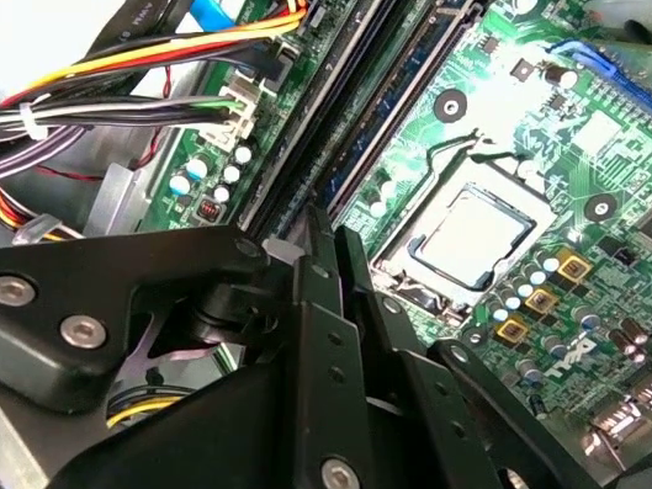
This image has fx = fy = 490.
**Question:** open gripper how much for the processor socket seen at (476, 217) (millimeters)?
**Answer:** About 65 mm.

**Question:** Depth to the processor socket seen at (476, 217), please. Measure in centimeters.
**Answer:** Roughly 19 cm from the viewpoint.

